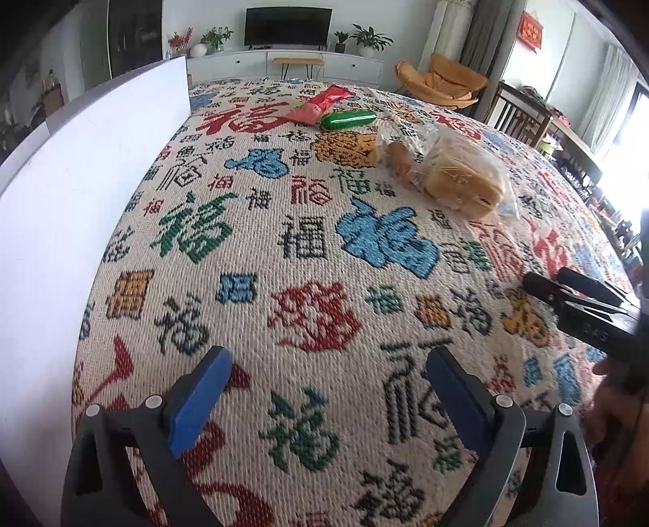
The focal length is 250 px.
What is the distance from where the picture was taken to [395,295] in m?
0.15

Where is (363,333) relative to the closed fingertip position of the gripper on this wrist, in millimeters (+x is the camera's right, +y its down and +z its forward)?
(19, -6, 2)

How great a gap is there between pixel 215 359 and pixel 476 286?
17.2 centimetres

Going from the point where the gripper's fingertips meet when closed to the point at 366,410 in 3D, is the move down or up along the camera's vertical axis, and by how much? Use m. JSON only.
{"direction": "down", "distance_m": 0.030}

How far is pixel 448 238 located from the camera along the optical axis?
185 millimetres

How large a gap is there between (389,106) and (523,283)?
0.38m

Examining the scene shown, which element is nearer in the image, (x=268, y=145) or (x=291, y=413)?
(x=291, y=413)

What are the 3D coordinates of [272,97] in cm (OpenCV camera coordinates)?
(-9.1, -29.7, 32.2)

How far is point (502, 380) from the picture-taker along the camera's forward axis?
123 mm

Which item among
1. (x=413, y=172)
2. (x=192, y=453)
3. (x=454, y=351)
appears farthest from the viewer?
(x=413, y=172)

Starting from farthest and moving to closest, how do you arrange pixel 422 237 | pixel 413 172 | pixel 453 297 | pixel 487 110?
pixel 487 110 → pixel 413 172 → pixel 422 237 → pixel 453 297

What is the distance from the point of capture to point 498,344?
0.14 metres

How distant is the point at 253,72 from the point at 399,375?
111.91 inches

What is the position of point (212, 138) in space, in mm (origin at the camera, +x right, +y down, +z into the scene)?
(-132, -161, 230)

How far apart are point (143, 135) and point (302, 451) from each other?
285 mm

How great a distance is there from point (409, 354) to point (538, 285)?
0.14 metres

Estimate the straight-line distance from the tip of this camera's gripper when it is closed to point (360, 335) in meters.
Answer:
0.02

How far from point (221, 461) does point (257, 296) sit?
0.09 meters

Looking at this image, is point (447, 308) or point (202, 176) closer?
point (447, 308)

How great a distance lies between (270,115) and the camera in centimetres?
27.5

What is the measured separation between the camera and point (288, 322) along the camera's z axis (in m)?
0.13

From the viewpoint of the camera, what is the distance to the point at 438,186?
0.19m

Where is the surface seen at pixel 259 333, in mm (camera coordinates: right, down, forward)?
(-36, 28, 124)

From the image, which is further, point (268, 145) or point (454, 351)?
point (268, 145)

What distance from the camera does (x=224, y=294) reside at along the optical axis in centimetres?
13.3

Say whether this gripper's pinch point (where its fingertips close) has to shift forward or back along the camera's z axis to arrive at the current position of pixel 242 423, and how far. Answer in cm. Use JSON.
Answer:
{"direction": "back", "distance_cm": 3.3}

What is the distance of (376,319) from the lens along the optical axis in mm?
138
